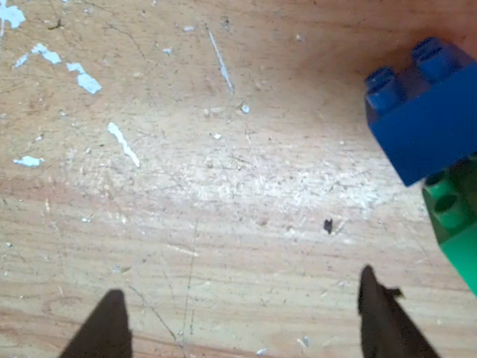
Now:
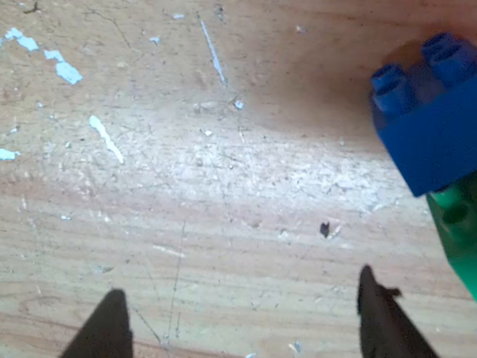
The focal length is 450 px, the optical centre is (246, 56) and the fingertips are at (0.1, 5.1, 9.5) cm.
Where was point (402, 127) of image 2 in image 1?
[392, 122]
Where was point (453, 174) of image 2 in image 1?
[440, 164]
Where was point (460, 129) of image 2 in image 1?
[444, 122]
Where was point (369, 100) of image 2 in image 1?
[363, 100]
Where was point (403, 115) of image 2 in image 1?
[392, 110]
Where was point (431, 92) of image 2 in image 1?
[418, 89]
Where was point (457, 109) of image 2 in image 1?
[441, 103]
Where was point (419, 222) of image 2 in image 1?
[416, 217]
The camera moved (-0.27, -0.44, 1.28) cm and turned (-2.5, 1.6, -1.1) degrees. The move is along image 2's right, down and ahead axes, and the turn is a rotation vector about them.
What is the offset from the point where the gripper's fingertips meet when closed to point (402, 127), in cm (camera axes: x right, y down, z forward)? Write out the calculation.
Same point in image 1: (392, 122)
Lens distortion: small
Without the rotation = (392, 122) rotated by (2.5, -1.6, 1.1) degrees = (376, 104)
Disparity in x = 376 − 402 = -26 px
Pixels from centre = 376 − 246 = 130 px
Depth = (focal length × move right − pixels from centre × move ahead) / disparity = (450 × (-0.27) − 130 × 1.28) / (-26) = (-121.5 − 166.4) / (-26) = -287.9 / (-26) = 11.1 cm
Right of the camera ≈ 3.9 cm
Down from the camera ≈ 1.6 cm
From the fingertips = (right, down, depth) − fingertips = (3.9, 1.6, 11.1) − (0.1, 5.1, 9.5) = (3.8, -3.5, 1.6) cm
Would closing now pinch that exact spot? no
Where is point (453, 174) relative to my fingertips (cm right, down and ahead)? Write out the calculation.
Same point in image 1: (440, 164)
Lens distortion: small
Without the rotation = (440, 164) rotated by (2.5, -1.6, 1.1) degrees = (422, 146)
Disparity in x = 422 − 453 = -31 px
Pixels from centre = 422 − 246 = 176 px
Depth = (focal length × move right − pixels from centre × move ahead) / disparity = (450 × (-0.27) − 176 × 1.28) / (-31) = (-121.5 − 225.28) / (-31) = -346.78 / (-31) = 11.2 cm
Right of the camera ≈ 5.2 cm
Down from the camera ≈ 2.7 cm
From the fingertips = (right, down, depth) − fingertips = (5.2, 2.7, 11.2) − (0.1, 5.1, 9.5) = (5.1, -2.4, 1.7) cm
Would closing now pinch that exact spot? no
